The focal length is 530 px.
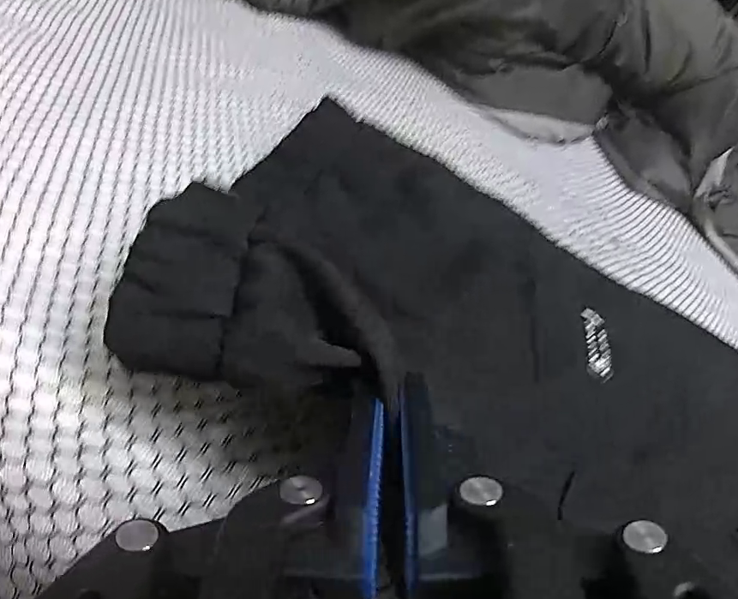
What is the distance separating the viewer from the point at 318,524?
7.8cm

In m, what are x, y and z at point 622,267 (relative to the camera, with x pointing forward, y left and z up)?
(0.517, -0.266, 0.030)

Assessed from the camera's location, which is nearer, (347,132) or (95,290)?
(95,290)

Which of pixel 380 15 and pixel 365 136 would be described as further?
pixel 380 15

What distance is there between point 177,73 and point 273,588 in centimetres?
39.0

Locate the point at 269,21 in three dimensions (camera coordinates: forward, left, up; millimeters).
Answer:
(533, 115, 308)

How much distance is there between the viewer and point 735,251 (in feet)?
2.457

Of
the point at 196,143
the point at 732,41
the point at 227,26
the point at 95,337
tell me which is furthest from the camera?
the point at 732,41

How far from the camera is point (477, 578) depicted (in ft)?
0.226

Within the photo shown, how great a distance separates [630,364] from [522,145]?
36.1cm

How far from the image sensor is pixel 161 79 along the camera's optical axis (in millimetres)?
349

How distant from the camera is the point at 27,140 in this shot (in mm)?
249

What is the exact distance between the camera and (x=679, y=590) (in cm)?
5.8

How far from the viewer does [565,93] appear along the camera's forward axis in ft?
2.338

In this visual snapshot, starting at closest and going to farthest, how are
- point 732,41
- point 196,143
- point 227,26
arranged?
point 196,143 < point 227,26 < point 732,41

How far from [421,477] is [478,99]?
660mm

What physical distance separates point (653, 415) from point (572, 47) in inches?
22.60

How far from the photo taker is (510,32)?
61.8 cm

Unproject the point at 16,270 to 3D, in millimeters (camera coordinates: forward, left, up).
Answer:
(203, 159, 10)

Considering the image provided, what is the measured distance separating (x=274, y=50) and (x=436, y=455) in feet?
1.570

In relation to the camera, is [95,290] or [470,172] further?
[470,172]

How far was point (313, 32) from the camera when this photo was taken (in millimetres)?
568

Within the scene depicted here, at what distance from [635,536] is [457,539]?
0.028m
